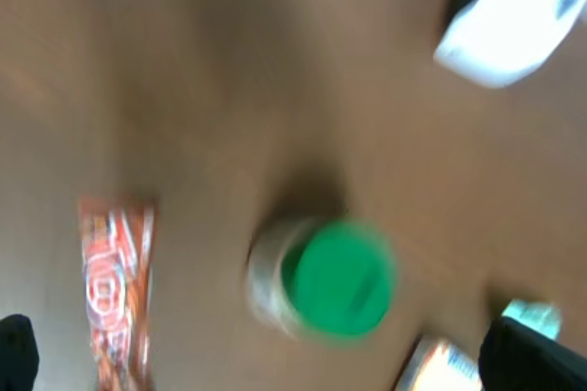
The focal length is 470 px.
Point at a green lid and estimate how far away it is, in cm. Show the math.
Location: (340, 269)
Edges: (312, 237), (373, 328)
Span in pixels = √((373 − 312)² + (328 − 237)²) = 110 px
Real span ≈ 6.6 cm
Depth = focal length × real span / span in pixels = 470 × 6.6 / 110 = 28.2 cm
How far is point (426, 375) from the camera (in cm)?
34.9
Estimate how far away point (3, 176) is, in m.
0.293
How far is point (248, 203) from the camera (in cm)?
34.7
